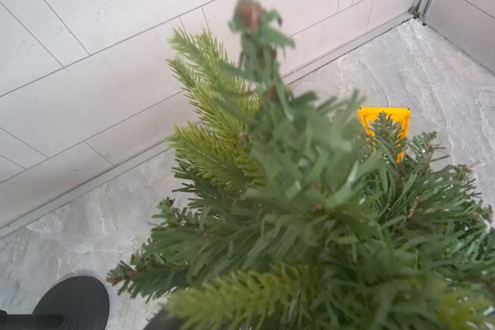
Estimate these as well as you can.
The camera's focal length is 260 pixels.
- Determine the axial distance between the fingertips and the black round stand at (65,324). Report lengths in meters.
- 0.160m
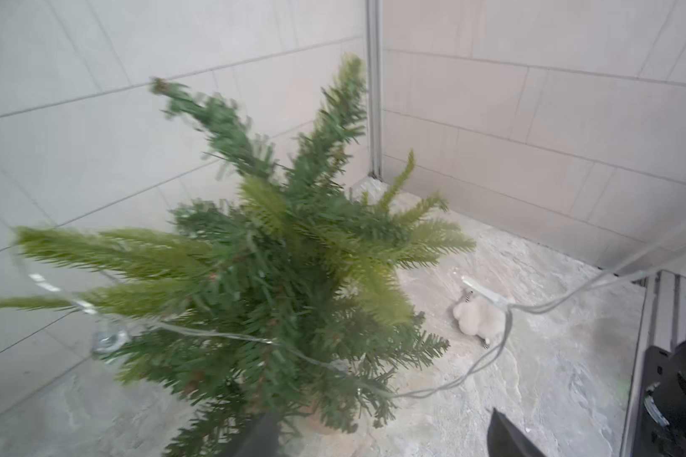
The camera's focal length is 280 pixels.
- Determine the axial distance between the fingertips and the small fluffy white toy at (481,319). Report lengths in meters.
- 0.326m
